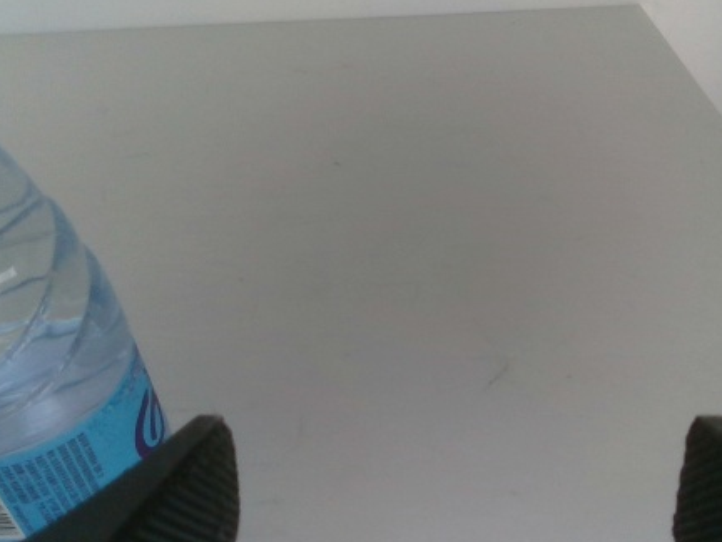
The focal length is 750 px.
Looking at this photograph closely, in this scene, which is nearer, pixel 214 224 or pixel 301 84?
pixel 214 224

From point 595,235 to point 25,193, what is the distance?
0.27m

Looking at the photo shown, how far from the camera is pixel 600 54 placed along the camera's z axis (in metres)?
0.54

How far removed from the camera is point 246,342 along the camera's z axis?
0.32 meters

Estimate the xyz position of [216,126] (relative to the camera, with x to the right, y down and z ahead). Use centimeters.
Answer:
(-9.1, -9.1, 48.3)

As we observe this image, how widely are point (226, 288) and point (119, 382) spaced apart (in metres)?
0.14

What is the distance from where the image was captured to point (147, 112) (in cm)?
50.5

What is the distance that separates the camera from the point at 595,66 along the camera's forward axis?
52.5 cm

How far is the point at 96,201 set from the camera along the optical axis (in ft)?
1.38

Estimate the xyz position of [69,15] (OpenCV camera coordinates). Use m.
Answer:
(-0.225, -0.197, 0.601)

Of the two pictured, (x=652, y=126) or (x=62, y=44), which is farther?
(x=62, y=44)

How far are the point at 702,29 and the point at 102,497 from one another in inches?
25.95

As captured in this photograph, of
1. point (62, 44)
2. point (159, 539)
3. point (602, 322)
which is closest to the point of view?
point (159, 539)

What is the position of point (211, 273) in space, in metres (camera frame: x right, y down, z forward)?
(-0.070, 0.001, 0.362)

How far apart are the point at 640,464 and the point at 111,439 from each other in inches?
6.81

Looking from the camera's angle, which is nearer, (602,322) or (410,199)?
(602,322)

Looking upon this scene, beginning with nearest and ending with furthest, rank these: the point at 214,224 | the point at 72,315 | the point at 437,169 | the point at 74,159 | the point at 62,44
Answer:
the point at 72,315 → the point at 214,224 → the point at 437,169 → the point at 74,159 → the point at 62,44

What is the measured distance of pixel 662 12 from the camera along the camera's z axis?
0.61 meters

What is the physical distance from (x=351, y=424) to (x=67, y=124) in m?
0.32

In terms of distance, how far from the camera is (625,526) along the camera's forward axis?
0.787 ft

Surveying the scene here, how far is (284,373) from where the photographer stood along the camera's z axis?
0.31 meters

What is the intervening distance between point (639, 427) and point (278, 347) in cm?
14.6

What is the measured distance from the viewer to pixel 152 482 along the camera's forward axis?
9.4cm
